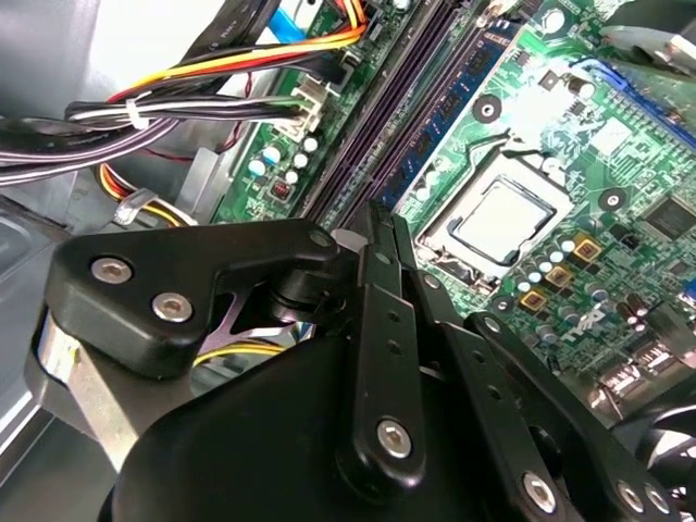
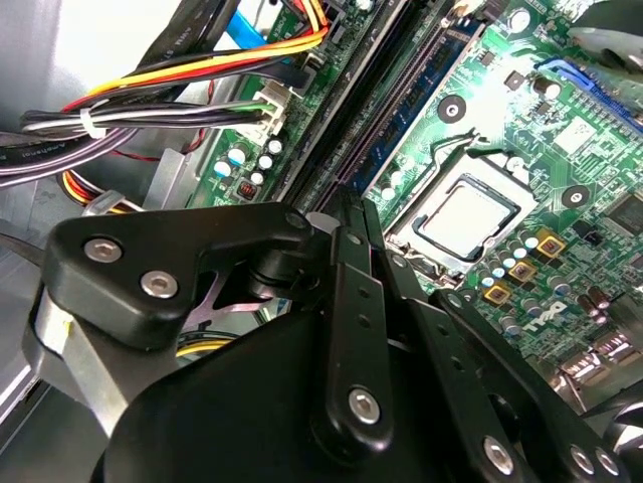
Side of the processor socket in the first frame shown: right.
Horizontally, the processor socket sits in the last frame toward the right.
